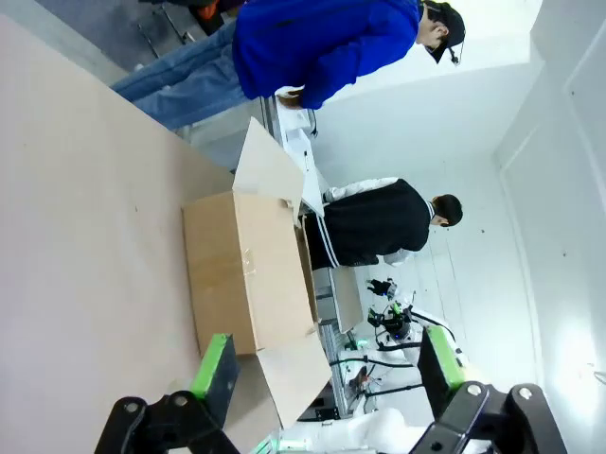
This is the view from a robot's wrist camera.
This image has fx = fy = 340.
The surface at (347, 108) nearer to the lens than the surface at (496, 134)? (yes/no)
Answer: Yes.
How far does the surface at (238, 387) lie from the point of view of this shot? Use centimeters.
Answer: 58
If you measured from the camera, would the surface at (143, 20) or the surface at (373, 133) be closer?
Answer: surface at (143, 20)
Calculate the distance from the surface at (496, 134) to the surface at (143, 20). Use centimeters.
Answer: 307
Estimate depth: the surface at (141, 42). Use centimeters.
Answer: 164
Estimate how far from the lens the surface at (507, 86) is. Use centimeters.
Answer: 209
